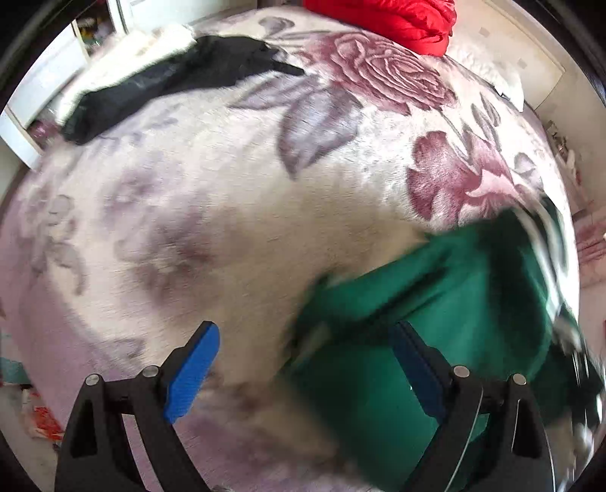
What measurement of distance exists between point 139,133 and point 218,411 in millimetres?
391

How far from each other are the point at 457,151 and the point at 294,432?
1.701ft

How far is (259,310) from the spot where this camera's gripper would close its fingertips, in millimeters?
94

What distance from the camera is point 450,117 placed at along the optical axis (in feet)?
1.266

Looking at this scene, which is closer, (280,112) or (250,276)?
(250,276)

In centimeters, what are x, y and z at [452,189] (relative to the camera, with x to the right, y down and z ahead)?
(23.7, -10.9, 30.6)

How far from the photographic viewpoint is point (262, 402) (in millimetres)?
187

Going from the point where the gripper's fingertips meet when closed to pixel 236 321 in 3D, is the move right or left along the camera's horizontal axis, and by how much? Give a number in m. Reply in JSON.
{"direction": "left", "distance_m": 0.064}

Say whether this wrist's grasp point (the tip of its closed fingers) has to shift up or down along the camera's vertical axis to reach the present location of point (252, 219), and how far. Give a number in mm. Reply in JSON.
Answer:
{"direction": "up", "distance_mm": 75}

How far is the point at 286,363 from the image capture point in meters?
0.203

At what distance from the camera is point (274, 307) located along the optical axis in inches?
8.53

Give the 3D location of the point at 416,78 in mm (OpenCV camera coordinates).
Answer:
(297, -477, 421)

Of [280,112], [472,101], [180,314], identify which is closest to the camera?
[180,314]

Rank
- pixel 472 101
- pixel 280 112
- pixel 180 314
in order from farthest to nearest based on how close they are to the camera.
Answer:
pixel 472 101
pixel 280 112
pixel 180 314

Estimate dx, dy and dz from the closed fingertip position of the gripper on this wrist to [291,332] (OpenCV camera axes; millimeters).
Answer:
(-12, 36, 82)

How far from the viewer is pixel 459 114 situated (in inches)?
15.88

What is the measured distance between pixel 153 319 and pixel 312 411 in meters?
0.182

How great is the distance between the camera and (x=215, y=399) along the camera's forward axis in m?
0.180

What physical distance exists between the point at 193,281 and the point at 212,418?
0.139 meters

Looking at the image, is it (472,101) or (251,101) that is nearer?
(251,101)

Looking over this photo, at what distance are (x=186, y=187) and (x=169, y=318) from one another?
0.491 ft

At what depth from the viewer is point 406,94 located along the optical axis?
14.83 inches

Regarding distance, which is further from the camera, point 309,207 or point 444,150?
point 444,150

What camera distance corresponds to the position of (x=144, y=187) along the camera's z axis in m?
0.232

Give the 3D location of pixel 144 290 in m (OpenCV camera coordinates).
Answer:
(-0.167, 0.034, 0.199)

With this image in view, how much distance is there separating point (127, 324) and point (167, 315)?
0.174 ft

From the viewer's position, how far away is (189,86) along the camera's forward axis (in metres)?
0.275
